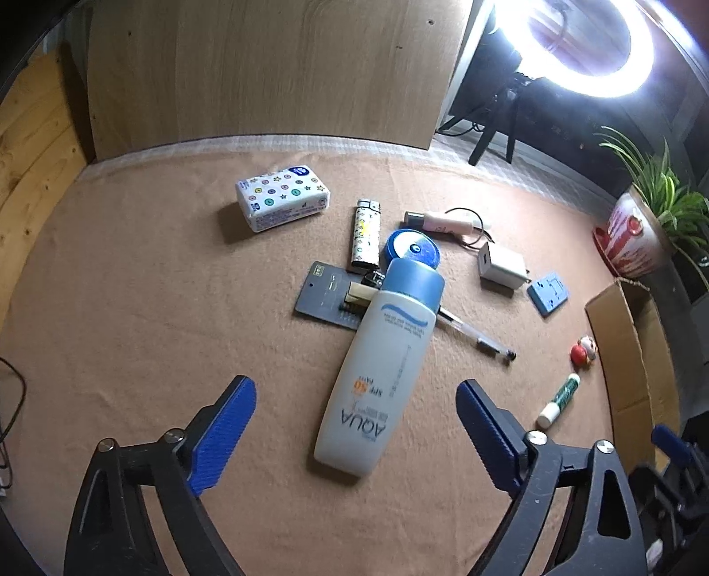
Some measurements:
Prompt: Work out how far the sunscreen bottle seen at (381,372) is from the camera's viewpoint. Use a full sentence.
Response: Measured from the camera, the sunscreen bottle seen at (381,372) is 15.5 cm away.

Prompt: Which is farther away in this picture, pixel (421,250) or pixel (182,500)? Use a full sentence.
Response: Of the pair pixel (421,250) and pixel (182,500), the one farther out is pixel (421,250).

Prompt: Compare the depth of pixel (357,121) and pixel (134,194). Which is farther? Use a full sentence.
Response: Given pixel (357,121) and pixel (134,194), the farther one from the lens is pixel (357,121).

